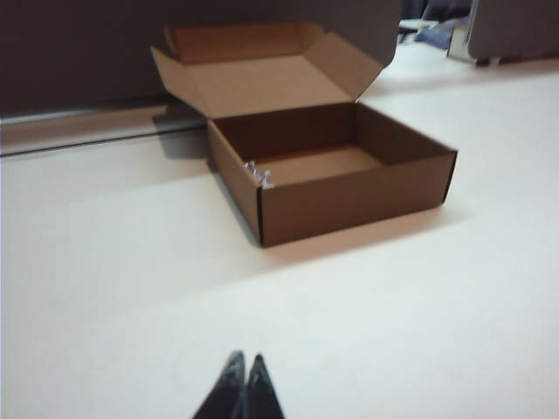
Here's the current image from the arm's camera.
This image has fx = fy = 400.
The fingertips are 138 mm off the work surface.
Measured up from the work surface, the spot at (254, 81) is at 70 mm.
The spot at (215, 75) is 75 mm above the work surface.
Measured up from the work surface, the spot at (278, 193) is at 56 mm.
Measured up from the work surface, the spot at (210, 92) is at 67 mm.
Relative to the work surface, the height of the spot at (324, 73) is 72 mm.
